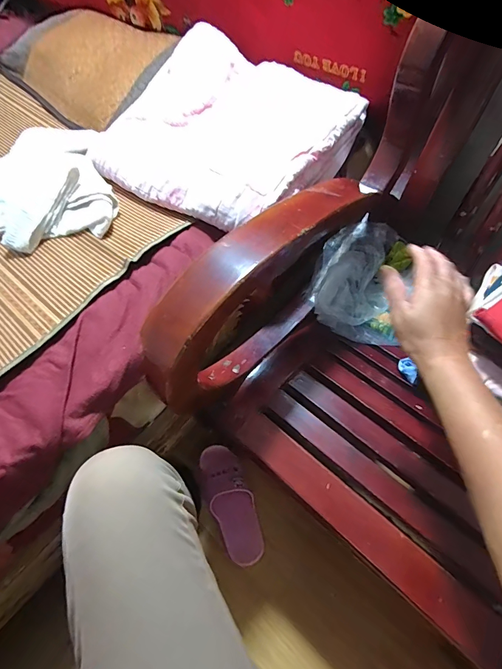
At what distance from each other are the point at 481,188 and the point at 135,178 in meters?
0.599

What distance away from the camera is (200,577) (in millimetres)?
405

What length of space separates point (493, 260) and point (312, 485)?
1.610 feet

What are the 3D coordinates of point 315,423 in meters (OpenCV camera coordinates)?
(0.100, 0.138, 0.569)

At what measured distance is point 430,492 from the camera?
49.3 cm

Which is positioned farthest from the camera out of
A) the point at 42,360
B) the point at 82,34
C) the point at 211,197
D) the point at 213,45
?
the point at 82,34

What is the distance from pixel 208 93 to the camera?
720 mm

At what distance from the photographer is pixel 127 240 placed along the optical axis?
0.640m

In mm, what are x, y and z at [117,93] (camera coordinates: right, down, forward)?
(-294, -532, 810)

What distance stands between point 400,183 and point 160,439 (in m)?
0.637

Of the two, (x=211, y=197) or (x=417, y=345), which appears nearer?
(x=417, y=345)

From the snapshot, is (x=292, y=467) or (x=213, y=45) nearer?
(x=292, y=467)

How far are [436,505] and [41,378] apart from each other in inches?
21.65

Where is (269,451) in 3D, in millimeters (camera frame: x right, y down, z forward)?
(28, 177, 553)

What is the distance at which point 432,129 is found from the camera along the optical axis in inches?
24.57

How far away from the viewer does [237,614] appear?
2.269 ft

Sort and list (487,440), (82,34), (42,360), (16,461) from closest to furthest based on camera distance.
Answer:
(487,440)
(16,461)
(42,360)
(82,34)

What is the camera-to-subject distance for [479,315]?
19.43 inches

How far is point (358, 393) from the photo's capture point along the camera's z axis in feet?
1.981

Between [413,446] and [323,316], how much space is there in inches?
10.76

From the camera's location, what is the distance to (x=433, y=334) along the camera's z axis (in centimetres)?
39.2

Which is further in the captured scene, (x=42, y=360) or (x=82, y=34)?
(x=82, y=34)

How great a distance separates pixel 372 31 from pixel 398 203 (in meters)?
0.285
